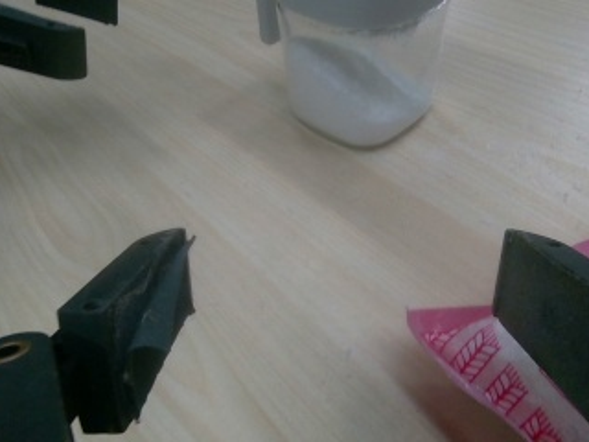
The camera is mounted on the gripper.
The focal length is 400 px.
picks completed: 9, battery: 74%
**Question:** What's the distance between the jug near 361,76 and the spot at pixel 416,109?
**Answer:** roughly 0.05 m

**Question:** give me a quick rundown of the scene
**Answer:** Dark gripper jaws reach in from the left and right over a pale table. A clear container with a grey top and white granular contents stands at the back, and a pink and white packet is at the lower right, partly behind a jaw.

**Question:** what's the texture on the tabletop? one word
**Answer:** Woodgrain

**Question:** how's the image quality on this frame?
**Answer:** It's a bit soft and washed out, with muted colours.

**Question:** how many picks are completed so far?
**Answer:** 9 picks are completed so far.

